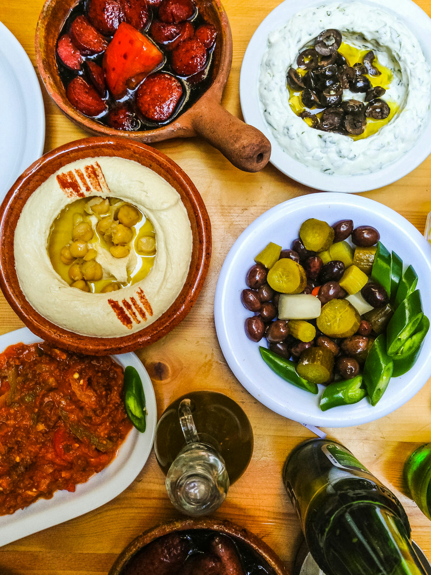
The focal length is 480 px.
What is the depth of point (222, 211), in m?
0.448
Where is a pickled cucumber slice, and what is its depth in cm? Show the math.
Location: (287, 276)
Opposite edges: (268, 271), (306, 282)
Span in the image = √((306 − 268)² + (282 − 271)²) = 40 px
True span ≈ 3.3 cm
Distance = focal length × true span ÷ span in the image = 480 × 3.3 ÷ 40 = 39.6 cm
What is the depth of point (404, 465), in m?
0.457
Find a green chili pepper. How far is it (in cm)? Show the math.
Location: (377, 369)
Opposite edges: (373, 405), (381, 333)
Span in the image = √((381 − 373)² + (405 − 333)²) = 72 px
True span ≈ 5.8 cm
Distance = focal length × true span ÷ span in the image = 480 × 5.8 ÷ 72 = 38.7 cm
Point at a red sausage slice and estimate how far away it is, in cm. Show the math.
Location: (158, 96)
Opposite edges: (146, 117), (170, 75)
Span in the image = √((170 − 146)² + (117 − 75)²) = 48 px
True span ≈ 4.0 cm
Distance = focal length × true span ÷ span in the image = 480 × 4.0 ÷ 48 = 40.0 cm
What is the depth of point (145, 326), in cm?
38.7
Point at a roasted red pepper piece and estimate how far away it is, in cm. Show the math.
Location: (129, 58)
Opposite edges: (111, 92), (142, 34)
Span in the image = √((142 − 111)² + (92 − 34)²) = 66 px
True span ≈ 5.4 cm
Distance = focal length × true span ÷ span in the image = 480 × 5.4 ÷ 66 = 39.3 cm
